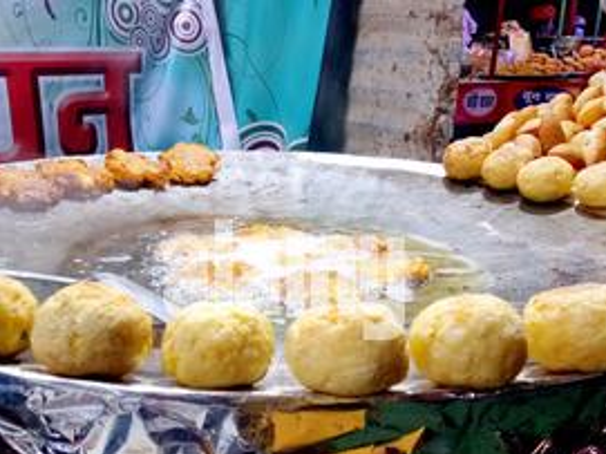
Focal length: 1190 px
In terms of distance to the camera, which is greater: the cooked tikki on griddle near (19,186) or the aloo tikki ball near (218,345)?
the cooked tikki on griddle
How far back from the lens is the golden fried dough ball near (90,332)?
roughly 70.5 centimeters
Give your best guess for how wide the aloo tikki ball near (218,345) is.
roughly 6.7 centimeters
Determine whether the golden fried dough ball near (90,332) is wider than 5 centimeters.
yep
